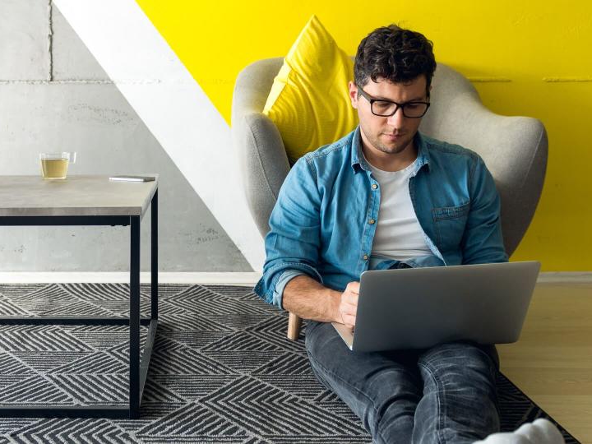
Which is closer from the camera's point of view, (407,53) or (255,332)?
(407,53)

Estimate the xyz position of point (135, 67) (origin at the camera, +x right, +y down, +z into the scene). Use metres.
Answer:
(-0.61, -0.59, 3.05)

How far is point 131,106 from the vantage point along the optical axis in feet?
10.1

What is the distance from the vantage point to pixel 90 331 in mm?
2451

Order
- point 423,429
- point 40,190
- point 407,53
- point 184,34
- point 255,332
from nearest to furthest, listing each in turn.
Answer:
point 423,429 < point 407,53 < point 40,190 < point 255,332 < point 184,34

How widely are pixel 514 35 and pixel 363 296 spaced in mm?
2040

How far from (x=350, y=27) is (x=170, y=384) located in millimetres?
1651

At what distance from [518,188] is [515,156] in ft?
0.33

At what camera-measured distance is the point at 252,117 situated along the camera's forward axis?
238cm

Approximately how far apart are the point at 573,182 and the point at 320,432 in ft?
6.28

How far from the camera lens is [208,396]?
196cm

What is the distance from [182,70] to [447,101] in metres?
1.01

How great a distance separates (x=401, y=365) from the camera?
1.57 m

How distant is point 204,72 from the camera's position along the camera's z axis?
10.1ft

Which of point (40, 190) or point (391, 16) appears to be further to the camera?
point (391, 16)

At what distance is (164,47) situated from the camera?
3037mm

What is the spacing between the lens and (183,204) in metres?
3.14

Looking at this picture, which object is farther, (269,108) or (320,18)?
(320,18)

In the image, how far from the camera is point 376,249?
1765 millimetres

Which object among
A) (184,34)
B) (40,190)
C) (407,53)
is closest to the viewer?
(407,53)

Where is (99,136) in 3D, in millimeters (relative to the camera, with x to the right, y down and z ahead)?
(-755, -331, 3069)

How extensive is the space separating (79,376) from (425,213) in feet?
3.28

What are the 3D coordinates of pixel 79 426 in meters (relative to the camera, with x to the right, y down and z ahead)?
(-0.48, 0.45, 1.76)
